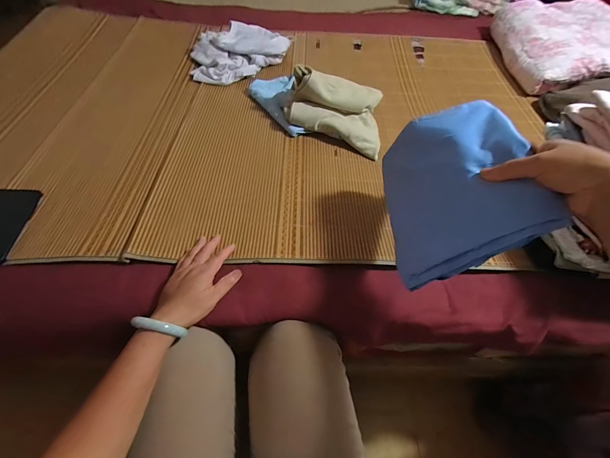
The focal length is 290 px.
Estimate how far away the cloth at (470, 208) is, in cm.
41.6
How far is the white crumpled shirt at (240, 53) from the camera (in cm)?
92.7
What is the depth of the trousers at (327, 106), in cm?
73.7
